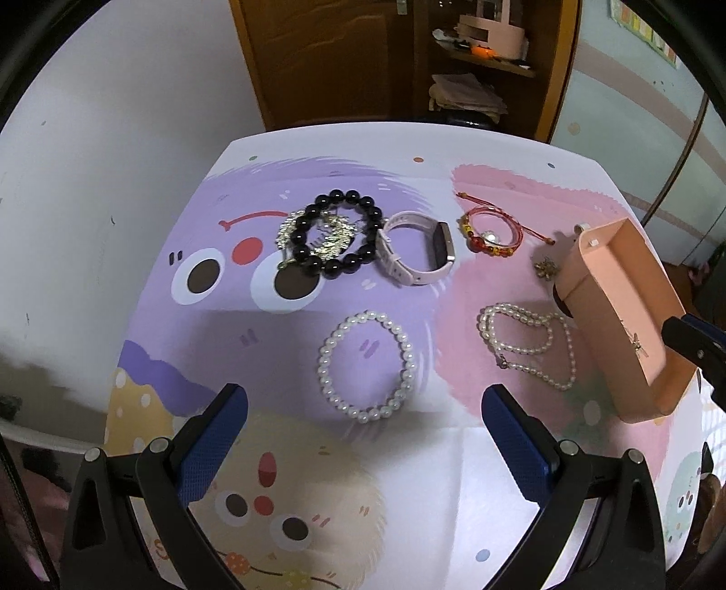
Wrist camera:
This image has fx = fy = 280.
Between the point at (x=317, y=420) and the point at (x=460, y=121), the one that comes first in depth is the point at (x=317, y=420).
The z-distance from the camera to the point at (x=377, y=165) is 304 mm.
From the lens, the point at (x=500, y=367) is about 184 mm away.
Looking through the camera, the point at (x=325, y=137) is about 349 mm away.
